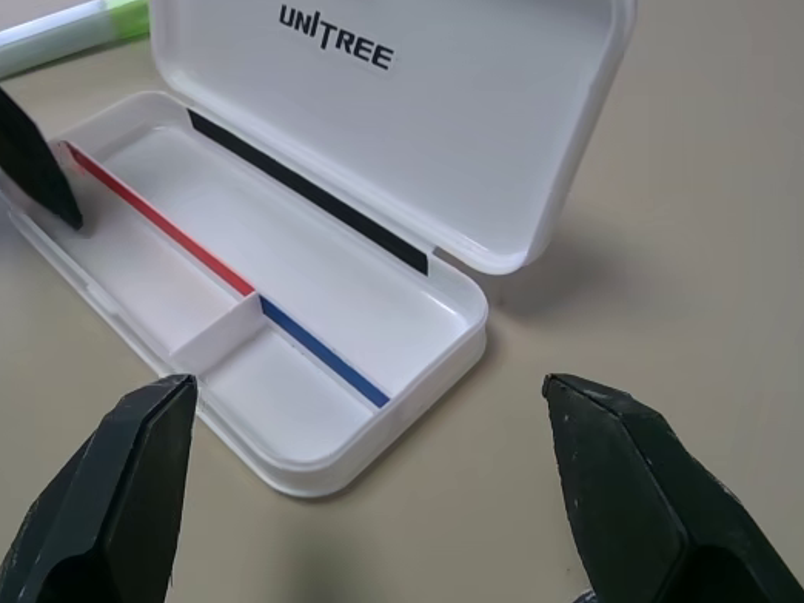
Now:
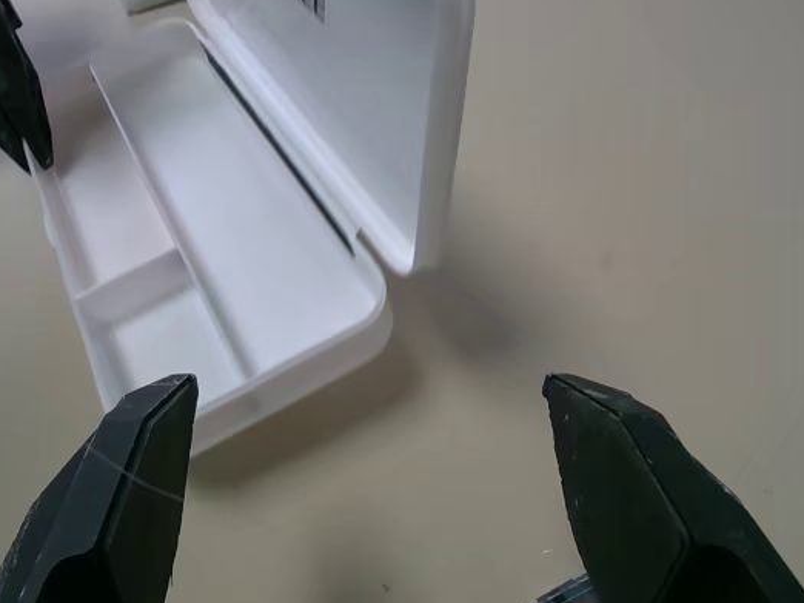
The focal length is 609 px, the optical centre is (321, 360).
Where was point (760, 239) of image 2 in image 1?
[645, 259]
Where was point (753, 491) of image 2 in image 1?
hidden
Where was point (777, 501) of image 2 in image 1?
hidden
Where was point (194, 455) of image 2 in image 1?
hidden
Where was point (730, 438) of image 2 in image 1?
hidden
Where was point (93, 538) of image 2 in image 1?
on the gripper
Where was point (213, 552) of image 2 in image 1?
out of view
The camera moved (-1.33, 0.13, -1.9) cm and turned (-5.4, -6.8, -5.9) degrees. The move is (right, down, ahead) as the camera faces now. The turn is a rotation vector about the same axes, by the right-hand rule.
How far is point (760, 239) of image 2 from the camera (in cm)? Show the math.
Match in image 1: (645, 259)
Lens distortion: small
Corrected for the turn = (645, 259) rotated by (5.4, 6.8, 5.9) degrees = (765, 230)
Parallax in y = 230 - 239 = -9 px, too small to triangulate
Estimated depth ≈ 20.5 cm
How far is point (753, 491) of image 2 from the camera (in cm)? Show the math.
Match in image 1: hidden, so can't triangulate
Estimated depth ≈ 16.3 cm
